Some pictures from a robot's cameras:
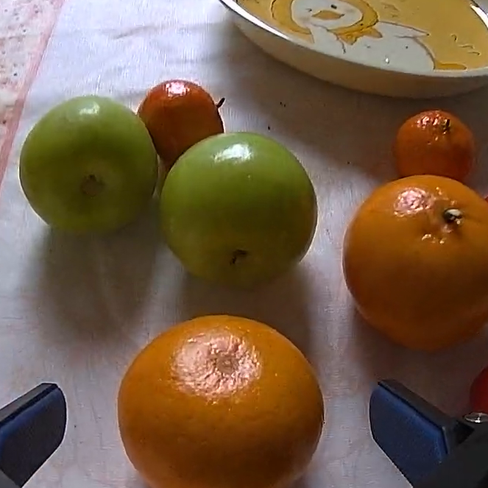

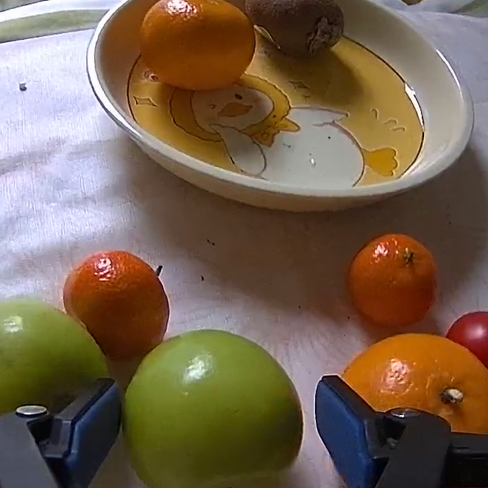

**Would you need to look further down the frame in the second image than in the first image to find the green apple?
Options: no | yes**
yes

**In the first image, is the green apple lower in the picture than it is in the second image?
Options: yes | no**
no

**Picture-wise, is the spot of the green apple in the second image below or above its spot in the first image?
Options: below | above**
below

